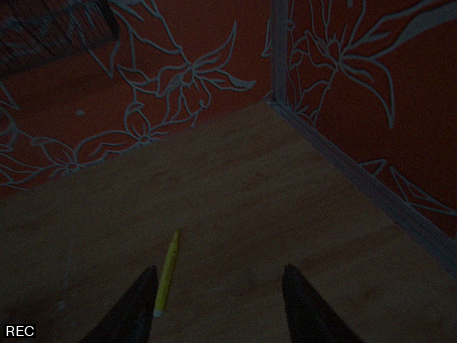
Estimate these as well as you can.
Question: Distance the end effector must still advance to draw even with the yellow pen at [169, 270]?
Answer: 0.143 m

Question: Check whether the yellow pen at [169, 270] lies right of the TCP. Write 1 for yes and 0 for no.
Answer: 0

